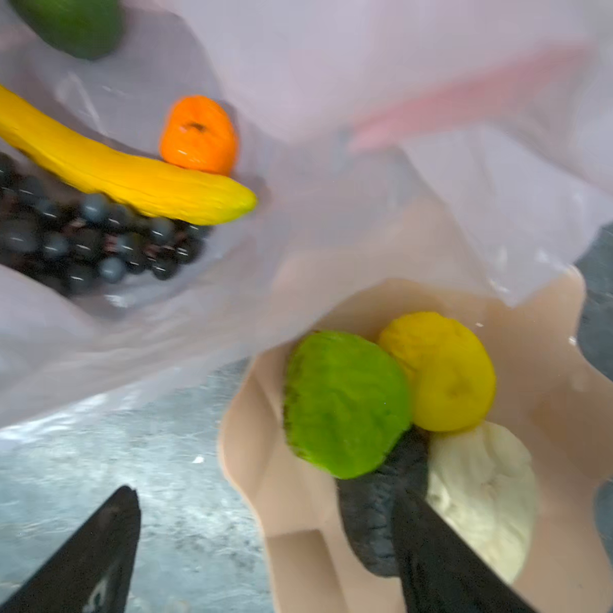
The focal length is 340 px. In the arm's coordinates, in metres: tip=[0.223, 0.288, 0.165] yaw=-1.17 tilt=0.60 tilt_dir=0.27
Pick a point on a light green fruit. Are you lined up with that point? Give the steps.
Light green fruit: at (348, 397)
Going straight down, the gripper lands at: (248, 427)
Error right in the picture ≈ 0.047 m
Error up in the picture ≈ 0.018 m
Picture right, in the arm's axes = (cos(yaw), sin(yaw)) = (cos(-1.17), sin(-1.17)) = (0.390, -0.921)
Picture up, in the arm's axes = (-sin(yaw), cos(yaw)) = (0.921, 0.390)
Move = error right × picture right + error up × picture up = 0.047 × (0.390, -0.921) + 0.018 × (0.921, 0.390) = (0.035, -0.036) m
New position = tip + move = (0.223, 0.288) + (0.035, -0.036) = (0.258, 0.252) m
Distance to move = √(0.035² + (-0.036)²) = 0.050 m
Lined up (within 0.02 m)? 0.050 ≥ 0.02, so no
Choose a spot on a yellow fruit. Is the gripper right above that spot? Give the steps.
Yellow fruit: at (194, 196)
Going straight down, the gripper lands at: (248, 427)
Error right in the picture ≈ -0.034 m
Error up in the picture ≈ 0.128 m
Picture right, in the arm's axes = (cos(yaw), sin(yaw)) = (cos(-1.17), sin(-1.17)) = (0.390, -0.921)
Picture up, in the arm's axes = (-sin(yaw), cos(yaw)) = (0.921, 0.390)
Move = error right × picture right + error up × picture up = -0.034 × (0.390, -0.921) + 0.128 × (0.921, 0.390) = (0.105, 0.081) m
New position = tip + move = (0.223, 0.288) + (0.105, 0.081) = (0.328, 0.369) m
Distance to move = √(0.105² + 0.081²) = 0.133 m
Lined up (within 0.02 m)? 0.133 ≥ 0.02, so no
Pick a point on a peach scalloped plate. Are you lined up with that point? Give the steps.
Peach scalloped plate: at (580, 424)
Going straight down, the gripper lands at: (248, 427)
Error right in the picture ≈ 0.218 m
Error up in the picture ≈ -0.006 m
Picture right, in the arm's axes = (cos(yaw), sin(yaw)) = (cos(-1.17), sin(-1.17)) = (0.390, -0.921)
Picture up, in the arm's axes = (-sin(yaw), cos(yaw)) = (0.921, 0.390)
Move = error right × picture right + error up × picture up = 0.218 × (0.390, -0.921) + (-0.006) × (0.921, 0.390) = (0.079, -0.203) m
New position = tip + move = (0.223, 0.288) + (0.079, -0.203) = (0.302, 0.085) m
Distance to move = √(0.079² + (-0.203)²) = 0.218 m
Lined up (within 0.02 m)? 0.218 ≥ 0.02, so no
